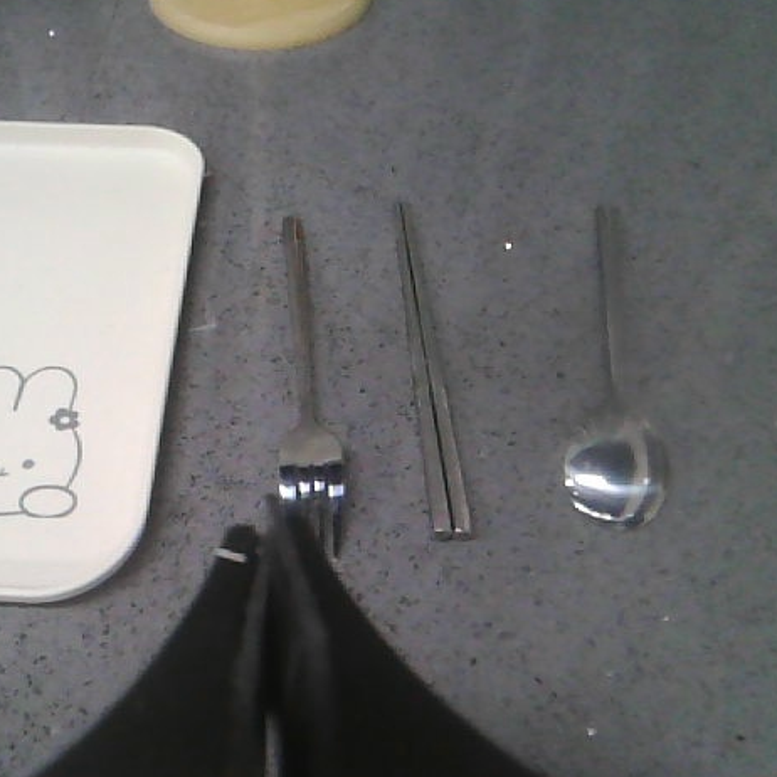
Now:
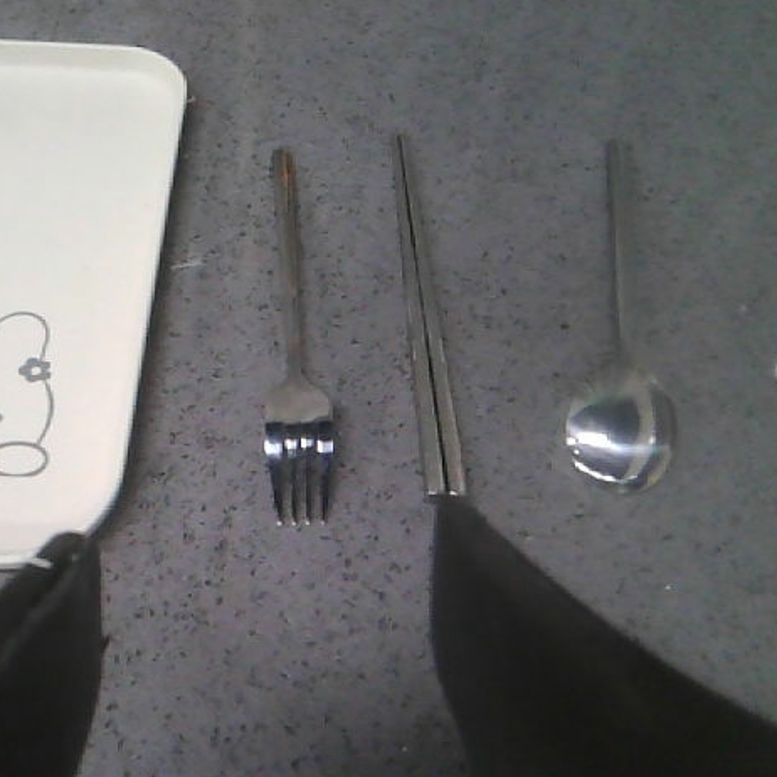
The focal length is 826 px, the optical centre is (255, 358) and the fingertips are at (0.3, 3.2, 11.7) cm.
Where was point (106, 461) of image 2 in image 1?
[132, 503]
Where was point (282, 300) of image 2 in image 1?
[295, 353]
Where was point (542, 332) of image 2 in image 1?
[539, 380]
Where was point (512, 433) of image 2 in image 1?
[513, 474]
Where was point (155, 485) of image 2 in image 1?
[177, 524]
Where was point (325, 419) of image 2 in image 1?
[336, 463]
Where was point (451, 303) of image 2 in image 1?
[453, 355]
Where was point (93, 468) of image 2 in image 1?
[119, 509]
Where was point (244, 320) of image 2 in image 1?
[259, 372]
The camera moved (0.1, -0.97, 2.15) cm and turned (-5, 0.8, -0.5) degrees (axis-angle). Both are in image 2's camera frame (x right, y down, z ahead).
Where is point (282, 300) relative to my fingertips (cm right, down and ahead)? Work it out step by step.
Same point in image 1: (295, 353)
Lens distortion: small
Corrected for the turn = (295, 353) rotated by (5, -0.8, 0.5) degrees = (284, 281)
Shift in y = 281 - 300 = -19 px
Pixels from centre = 281 - 358 = -77 px
Depth = (focal length · move down - pixels from centre · move ahead) / shift = (826 · (-0.97) - (-77) · 2.15) / (-19) = (-801.22 - (-165.55)) / (-19) = -635.67 / (-19) = 33.5 cm
Right of the camera = (x - centre x) · depth / focal length = (282 - 255) · 33.5 / 826 = 1.1 cm
Down from the camera = (y - centre y) · depth / focal length = (300 - 358) · 33.5 / 826 = -2.4 cm
Offset = (right, down, depth) - fingertips = (1.1, -2.4, 33.5) - (0.3, 3.2, 11.7) = (0.8, -5.6, 21.8) cm
Between the fingers? no
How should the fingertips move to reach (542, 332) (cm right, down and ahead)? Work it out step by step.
Same point in image 1: (539, 380)
Lens distortion: small
Corrected for the turn = (539, 380) rotated by (5, -0.8, 0.5) degrees = (527, 310)
Shift in y = 310 - 332 = -22 px
Pixels from centre = 310 - 358 = -48 px
Depth = (focal length · move down - pixels from centre · move ahead) / shift = (826 · (-0.97) - (-48) · 2.15) / (-22) = (-801.22 - (-103.2)) / (-22) = -698.02 / (-22) = 31.7 cm
Right of the camera = (x - centre x) · depth / focal length = (542 - 255) · 31.7 / 826 = 11.0 cm
Down from the camera = (y - centre y) · depth / focal length = (332 - 358) · 31.7 / 826 = -1.0 cm
Offset = (right, down, depth) - fingertips = (11.0, -1.0, 31.7) - (0.3, 3.2, 11.7) = (10.7, -4.2, 20.0) cm
Between the fingers? no
